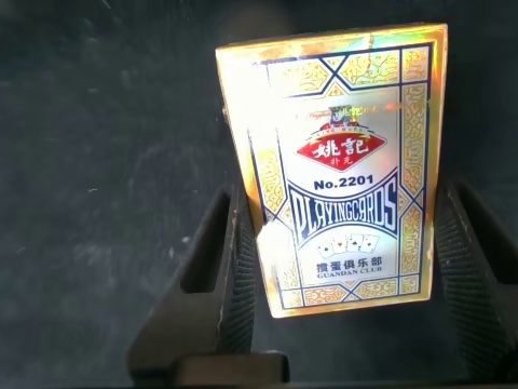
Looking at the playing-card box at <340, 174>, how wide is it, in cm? Around 5.7 cm across.
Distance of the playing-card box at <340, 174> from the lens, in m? Maybe 0.102 m.
